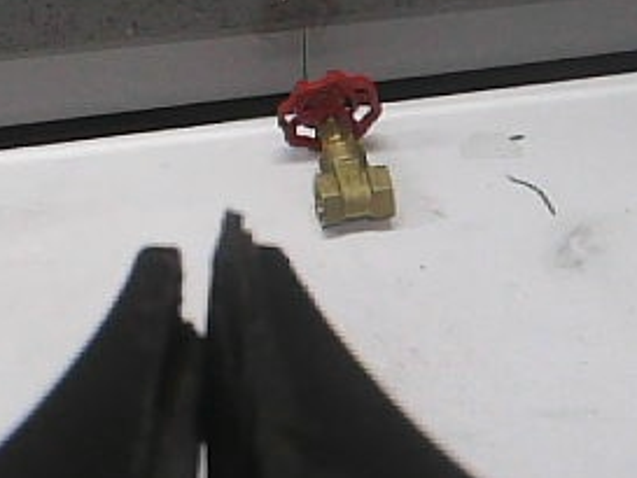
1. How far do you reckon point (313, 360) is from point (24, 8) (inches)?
Approximately 19 in.
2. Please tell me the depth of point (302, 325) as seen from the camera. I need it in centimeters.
11 cm or so.
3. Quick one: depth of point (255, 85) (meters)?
Its depth is about 0.60 m.
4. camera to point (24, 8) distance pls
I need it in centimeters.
Looks like 54 cm.
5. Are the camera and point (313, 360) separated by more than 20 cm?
No.
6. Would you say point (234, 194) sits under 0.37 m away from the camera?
No.
